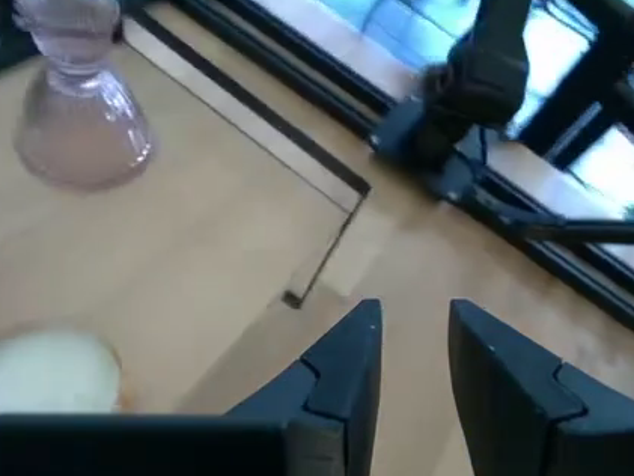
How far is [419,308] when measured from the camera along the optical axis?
1.548 ft

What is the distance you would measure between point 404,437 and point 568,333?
0.236m

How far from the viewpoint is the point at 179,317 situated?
0.836ft

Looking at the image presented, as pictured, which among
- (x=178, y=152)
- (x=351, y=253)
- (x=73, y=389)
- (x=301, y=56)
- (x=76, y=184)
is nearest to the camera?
(x=73, y=389)

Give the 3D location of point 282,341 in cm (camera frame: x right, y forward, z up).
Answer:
(-2.8, 41.7, -8.7)

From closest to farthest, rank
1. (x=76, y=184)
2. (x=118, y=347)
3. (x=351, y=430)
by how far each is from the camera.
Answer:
(x=351, y=430)
(x=118, y=347)
(x=76, y=184)

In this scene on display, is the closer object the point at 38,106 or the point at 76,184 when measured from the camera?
the point at 38,106

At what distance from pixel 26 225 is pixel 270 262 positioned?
124 millimetres

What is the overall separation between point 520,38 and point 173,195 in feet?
1.147

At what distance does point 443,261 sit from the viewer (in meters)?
0.513

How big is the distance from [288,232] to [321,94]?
12.79 inches

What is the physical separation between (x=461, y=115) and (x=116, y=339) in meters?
0.376

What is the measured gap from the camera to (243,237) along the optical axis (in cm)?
28.9

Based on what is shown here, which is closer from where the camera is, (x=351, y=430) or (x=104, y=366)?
(x=351, y=430)

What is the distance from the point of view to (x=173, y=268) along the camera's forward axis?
0.268m

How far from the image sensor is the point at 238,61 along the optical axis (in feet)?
1.928

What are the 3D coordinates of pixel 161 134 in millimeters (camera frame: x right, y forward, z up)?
(-95, 314, 64)

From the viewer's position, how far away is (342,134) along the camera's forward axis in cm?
57.1

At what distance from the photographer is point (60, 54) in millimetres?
225

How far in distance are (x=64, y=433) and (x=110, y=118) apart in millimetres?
257

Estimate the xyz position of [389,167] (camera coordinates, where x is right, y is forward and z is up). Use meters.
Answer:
(0.085, 0.564, 0.082)

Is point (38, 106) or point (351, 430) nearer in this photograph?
point (351, 430)

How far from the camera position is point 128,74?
1.093 ft
